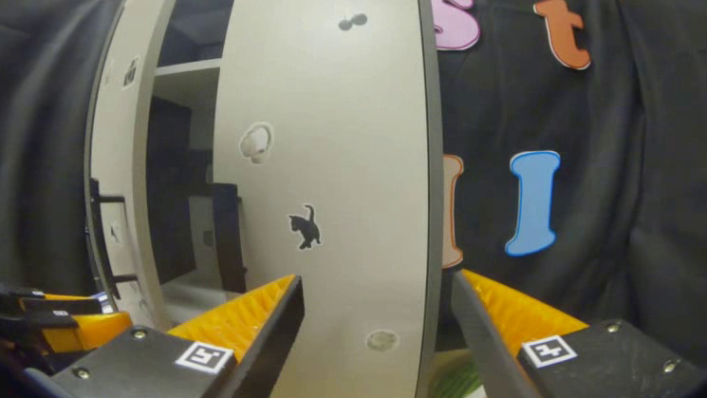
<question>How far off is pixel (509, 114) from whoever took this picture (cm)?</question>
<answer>65.8 cm</answer>
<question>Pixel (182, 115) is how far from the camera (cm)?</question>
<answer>58.8 cm</answer>
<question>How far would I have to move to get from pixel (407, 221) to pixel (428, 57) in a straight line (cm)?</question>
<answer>22.0 cm</answer>
